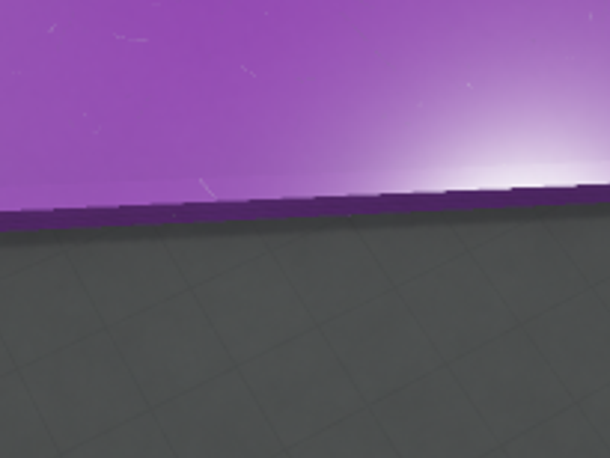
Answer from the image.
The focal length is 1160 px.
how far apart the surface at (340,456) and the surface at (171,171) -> Roughly 0.089 metres.
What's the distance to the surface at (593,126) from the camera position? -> Roughly 0.345 metres.
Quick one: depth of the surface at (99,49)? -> Roughly 0.331 metres.
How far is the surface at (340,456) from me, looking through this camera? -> Roughly 0.288 metres.
